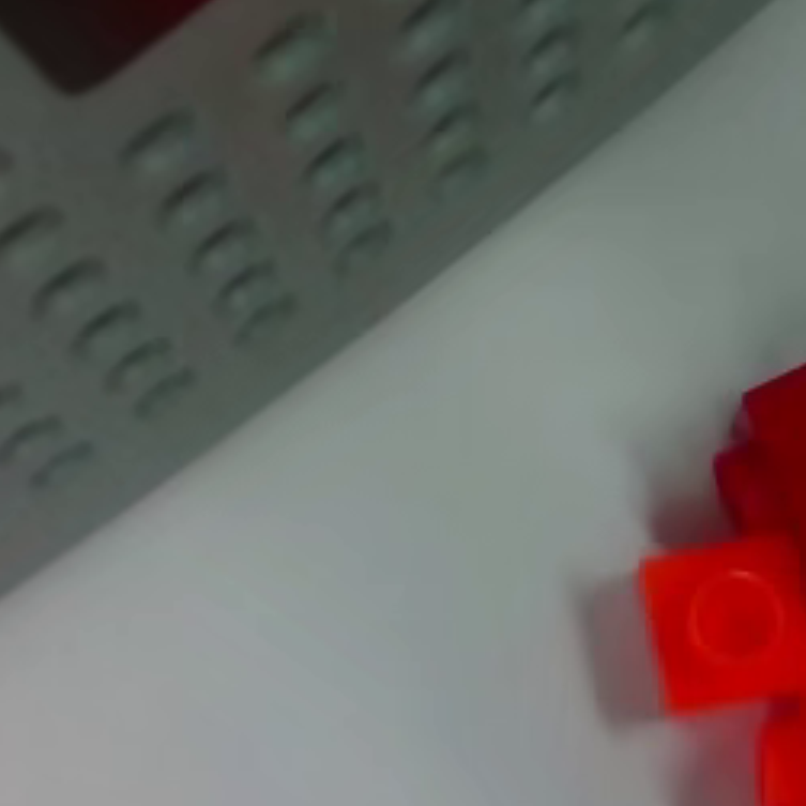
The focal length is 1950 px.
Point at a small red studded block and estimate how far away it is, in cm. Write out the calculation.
Location: (727, 605)
Edge pixels: (715, 548), (746, 699)
Span in the image = sqrt((746 - 715)^2 + (699 - 548)^2) = 154 px
Actual span ≈ 1.5 cm
Depth = focal length * actual span / span in the image = 1950 * 1.5 / 154 = 19.0 cm
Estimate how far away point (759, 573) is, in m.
0.19
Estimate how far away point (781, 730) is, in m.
0.18
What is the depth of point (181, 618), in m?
0.20
